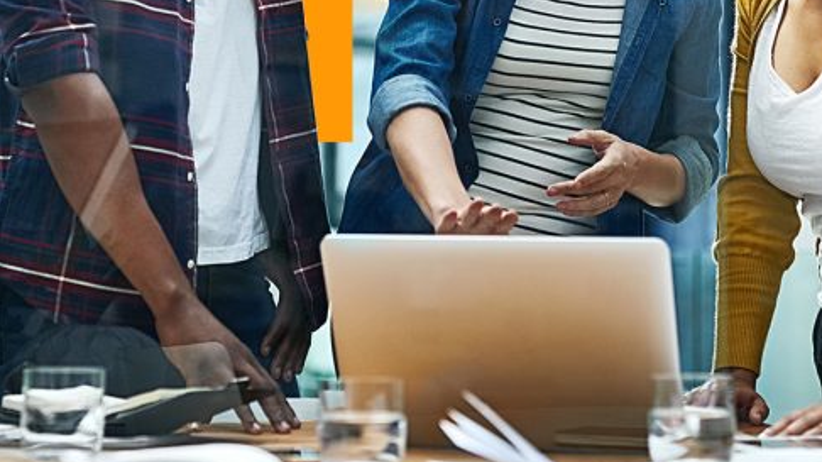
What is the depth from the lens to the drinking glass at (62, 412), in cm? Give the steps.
Edges: (21, 407), (104, 407)
Real span across the view ≈ 9.7 cm
Apparent span = 104 - 21 = 83 px
Focal length ≈ 1740 px
Distance from the camera = focal length · real span / apparent span = 1740 · 9.7 / 83 = 203.3 cm
